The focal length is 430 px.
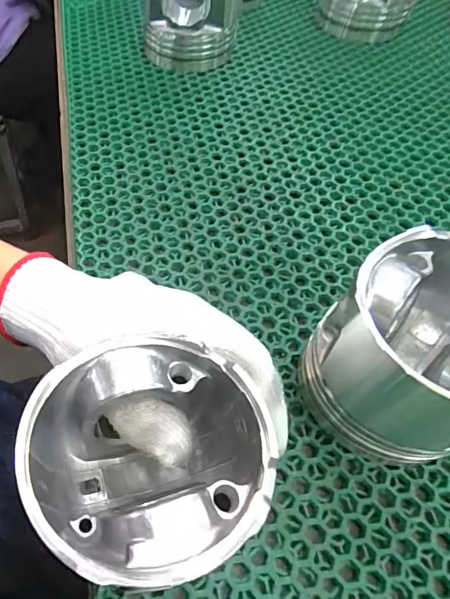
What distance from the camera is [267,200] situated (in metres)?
0.359

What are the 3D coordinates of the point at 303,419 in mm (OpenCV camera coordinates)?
(41, 71, 262)

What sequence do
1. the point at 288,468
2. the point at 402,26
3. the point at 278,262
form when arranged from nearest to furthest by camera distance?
1. the point at 288,468
2. the point at 278,262
3. the point at 402,26

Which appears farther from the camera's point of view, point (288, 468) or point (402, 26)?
point (402, 26)

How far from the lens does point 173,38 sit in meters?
0.424

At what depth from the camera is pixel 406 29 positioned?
531 mm

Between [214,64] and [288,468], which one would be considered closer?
[288,468]

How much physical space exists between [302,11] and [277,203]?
320 mm

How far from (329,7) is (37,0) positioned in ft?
1.961

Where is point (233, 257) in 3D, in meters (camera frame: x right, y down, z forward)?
(0.001, -0.029, 0.322)

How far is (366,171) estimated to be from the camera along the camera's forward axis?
0.391 m

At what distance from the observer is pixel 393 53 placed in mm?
514

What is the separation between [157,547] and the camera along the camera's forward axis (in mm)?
139

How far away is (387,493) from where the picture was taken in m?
0.248

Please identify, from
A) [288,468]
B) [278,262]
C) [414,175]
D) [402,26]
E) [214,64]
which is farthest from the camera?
[402,26]

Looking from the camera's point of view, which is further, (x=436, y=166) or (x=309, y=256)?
(x=436, y=166)

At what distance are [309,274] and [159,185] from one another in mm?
138

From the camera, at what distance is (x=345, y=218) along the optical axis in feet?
1.178

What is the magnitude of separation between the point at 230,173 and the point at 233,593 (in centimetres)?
29.6

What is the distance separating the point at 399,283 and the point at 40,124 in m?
1.006

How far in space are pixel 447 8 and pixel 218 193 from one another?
0.405 m

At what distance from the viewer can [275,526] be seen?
0.742ft

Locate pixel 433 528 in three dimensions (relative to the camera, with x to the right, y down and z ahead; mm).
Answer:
(101, 118, 240)
